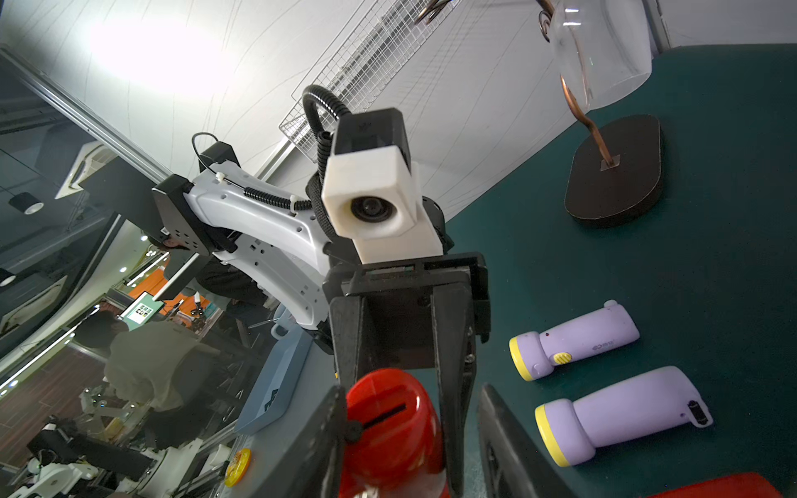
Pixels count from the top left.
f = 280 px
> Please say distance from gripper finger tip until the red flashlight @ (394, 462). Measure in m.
0.017
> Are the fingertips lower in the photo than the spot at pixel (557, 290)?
yes
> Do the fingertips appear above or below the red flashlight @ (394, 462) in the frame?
above
